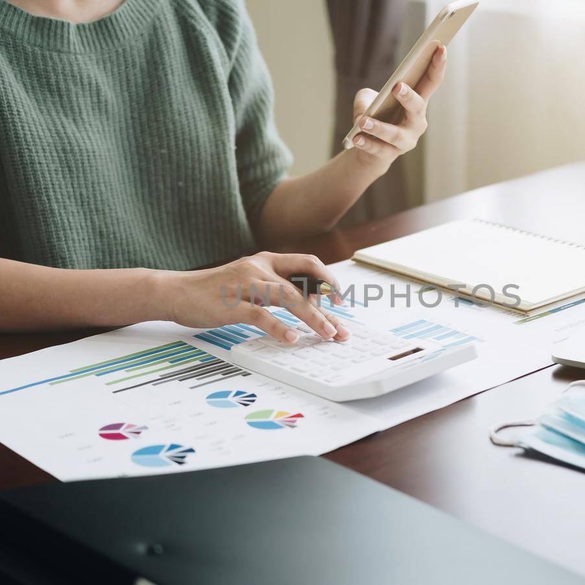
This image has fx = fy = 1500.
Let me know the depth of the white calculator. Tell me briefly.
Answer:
Estimated at 0.918 m.
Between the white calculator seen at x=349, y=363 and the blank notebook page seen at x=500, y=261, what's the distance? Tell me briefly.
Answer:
About 0.232 m.
